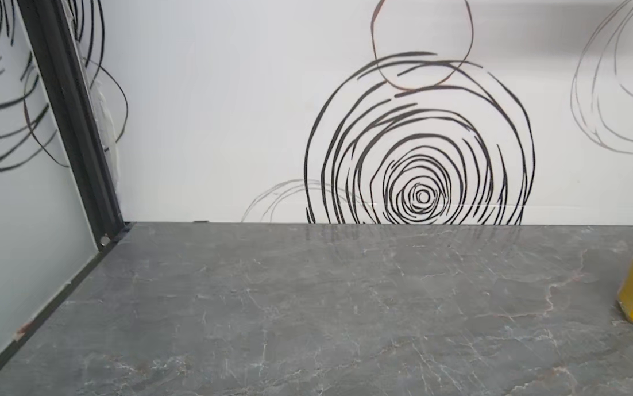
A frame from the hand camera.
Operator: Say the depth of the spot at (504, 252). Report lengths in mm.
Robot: 434
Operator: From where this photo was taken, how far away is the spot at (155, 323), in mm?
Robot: 345
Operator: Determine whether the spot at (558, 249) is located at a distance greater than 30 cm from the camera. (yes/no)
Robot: yes
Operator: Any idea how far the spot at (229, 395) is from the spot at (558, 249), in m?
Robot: 0.395
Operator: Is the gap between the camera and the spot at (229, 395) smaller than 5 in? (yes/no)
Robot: no
